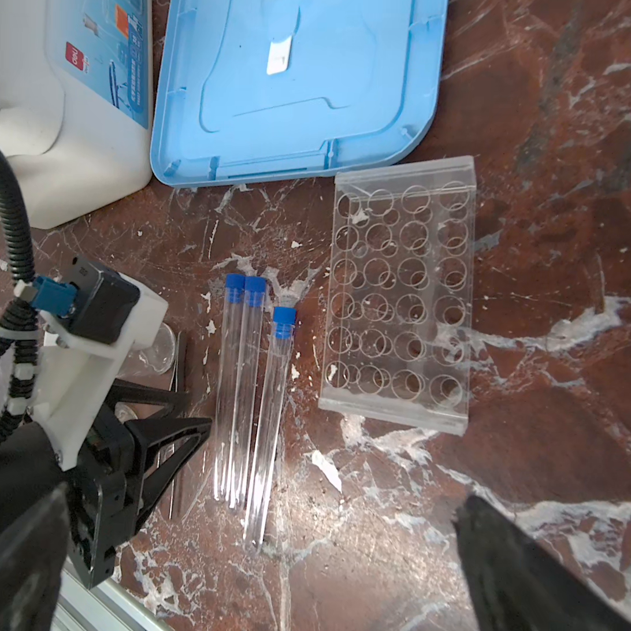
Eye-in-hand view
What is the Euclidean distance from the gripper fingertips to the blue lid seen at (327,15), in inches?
12.6
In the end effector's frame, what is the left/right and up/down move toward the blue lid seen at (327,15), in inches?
2.2 right, 5.0 up
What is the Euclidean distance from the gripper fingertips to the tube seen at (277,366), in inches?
7.5
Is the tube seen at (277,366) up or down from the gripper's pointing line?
down
